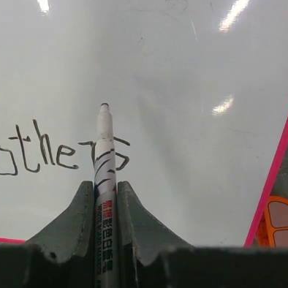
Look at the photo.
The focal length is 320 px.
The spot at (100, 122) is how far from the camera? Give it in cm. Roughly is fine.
17 cm.

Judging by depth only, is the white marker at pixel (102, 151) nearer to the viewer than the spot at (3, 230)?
yes

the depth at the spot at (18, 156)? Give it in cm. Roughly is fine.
I'd estimate 25 cm.

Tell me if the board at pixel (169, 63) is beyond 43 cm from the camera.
no

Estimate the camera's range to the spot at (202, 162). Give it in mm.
That's 239 mm.

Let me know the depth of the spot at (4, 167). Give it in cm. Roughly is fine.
Close to 25 cm.

